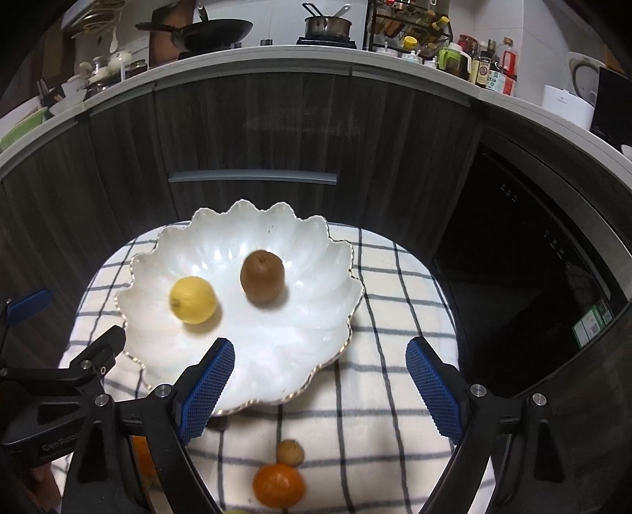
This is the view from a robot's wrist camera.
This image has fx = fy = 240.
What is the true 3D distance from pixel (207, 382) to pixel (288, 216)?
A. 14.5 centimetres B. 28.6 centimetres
B. 28.6 centimetres
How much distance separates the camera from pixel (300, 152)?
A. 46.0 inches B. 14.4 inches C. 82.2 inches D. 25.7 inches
D. 25.7 inches
